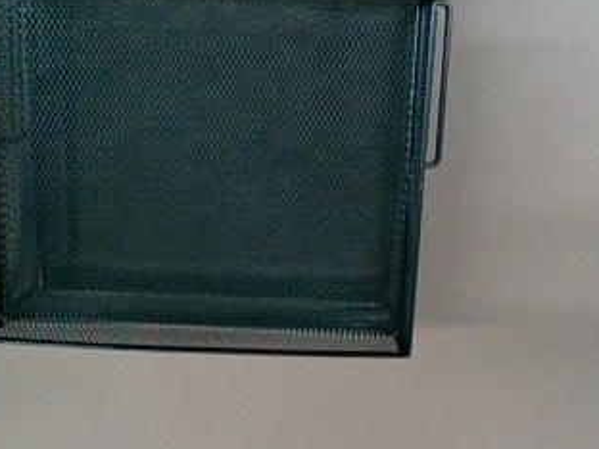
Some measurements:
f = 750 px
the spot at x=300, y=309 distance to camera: 497mm.
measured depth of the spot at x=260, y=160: 544mm.
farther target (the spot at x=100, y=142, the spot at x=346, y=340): The spot at x=100, y=142.
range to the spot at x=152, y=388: 588mm.
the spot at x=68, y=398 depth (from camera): 591mm.
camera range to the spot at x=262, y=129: 539mm.
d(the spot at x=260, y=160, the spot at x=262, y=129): 22mm.
